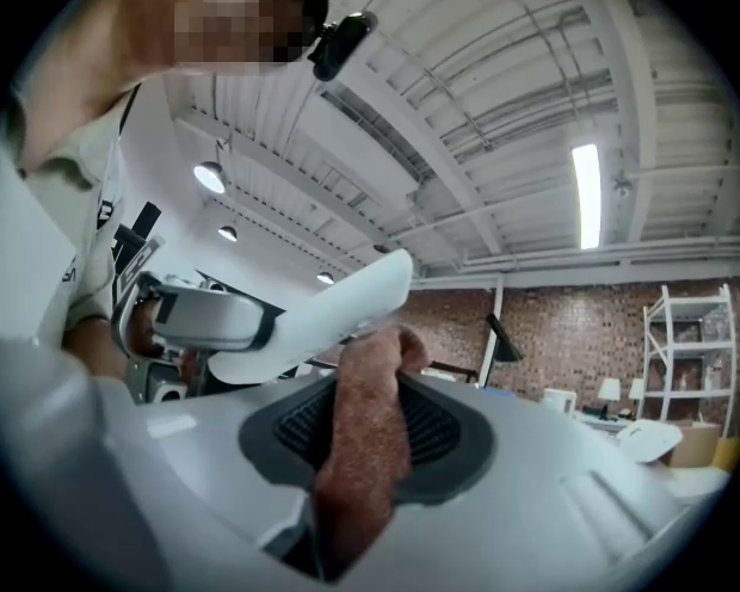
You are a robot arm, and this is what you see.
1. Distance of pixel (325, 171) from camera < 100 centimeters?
No.
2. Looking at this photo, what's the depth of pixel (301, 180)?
246 centimeters.
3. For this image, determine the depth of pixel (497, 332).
67 centimeters.
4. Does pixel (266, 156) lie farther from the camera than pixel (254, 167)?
No.
